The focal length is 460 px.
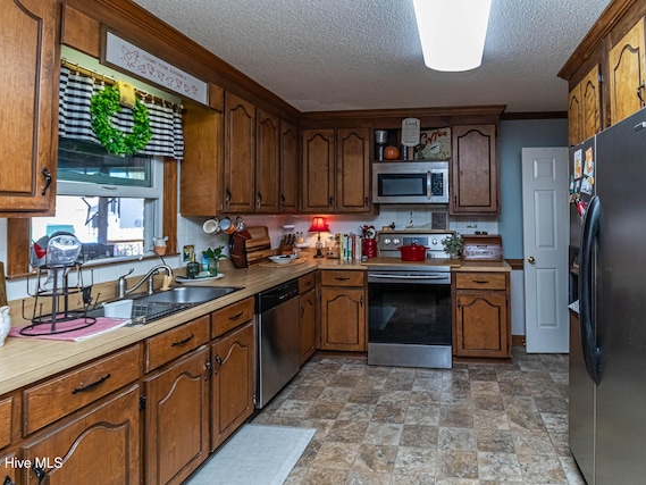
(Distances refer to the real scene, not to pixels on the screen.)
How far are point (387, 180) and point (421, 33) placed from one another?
223 centimetres

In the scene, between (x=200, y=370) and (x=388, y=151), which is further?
(x=388, y=151)

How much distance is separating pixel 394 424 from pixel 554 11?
244 centimetres

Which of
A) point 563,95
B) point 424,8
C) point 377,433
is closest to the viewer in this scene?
point 424,8

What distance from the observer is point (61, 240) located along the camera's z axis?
1.81 metres

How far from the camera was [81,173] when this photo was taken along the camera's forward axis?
2.36 metres

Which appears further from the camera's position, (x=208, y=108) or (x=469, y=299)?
(x=469, y=299)

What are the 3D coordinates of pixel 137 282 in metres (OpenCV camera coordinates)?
(-1.06, 0.23, 2.62)

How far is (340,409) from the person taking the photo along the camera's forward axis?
3.03 metres

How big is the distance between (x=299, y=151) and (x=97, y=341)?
3.23 m

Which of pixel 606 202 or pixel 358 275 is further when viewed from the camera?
pixel 358 275

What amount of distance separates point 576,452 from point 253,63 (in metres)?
2.87

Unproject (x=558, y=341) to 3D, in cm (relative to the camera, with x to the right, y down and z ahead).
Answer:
(219, 92, 424)

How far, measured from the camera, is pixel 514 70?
3162mm

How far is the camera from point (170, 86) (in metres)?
2.50

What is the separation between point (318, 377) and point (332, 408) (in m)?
0.60

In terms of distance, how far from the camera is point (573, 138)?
3129mm

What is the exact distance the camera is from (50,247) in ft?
5.83

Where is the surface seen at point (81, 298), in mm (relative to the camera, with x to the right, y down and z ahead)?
(-1180, 271, 2219)

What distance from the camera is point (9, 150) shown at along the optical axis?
5.10ft

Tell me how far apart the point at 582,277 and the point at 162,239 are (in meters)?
2.34

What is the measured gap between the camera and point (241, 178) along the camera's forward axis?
335 cm

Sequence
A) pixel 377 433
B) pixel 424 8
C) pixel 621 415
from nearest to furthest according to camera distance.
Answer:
pixel 621 415 < pixel 424 8 < pixel 377 433
